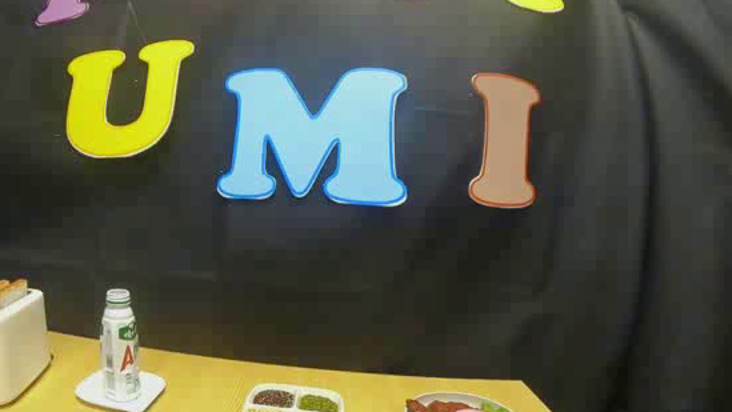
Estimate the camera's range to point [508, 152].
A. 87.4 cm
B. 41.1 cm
A

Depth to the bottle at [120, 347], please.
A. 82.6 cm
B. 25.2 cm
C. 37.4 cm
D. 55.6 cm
D

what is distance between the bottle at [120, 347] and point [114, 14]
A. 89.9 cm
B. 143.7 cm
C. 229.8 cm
A

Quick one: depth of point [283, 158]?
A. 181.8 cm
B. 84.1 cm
B

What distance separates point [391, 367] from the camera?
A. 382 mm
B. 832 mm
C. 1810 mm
B

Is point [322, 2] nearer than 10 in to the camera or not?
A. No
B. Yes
A

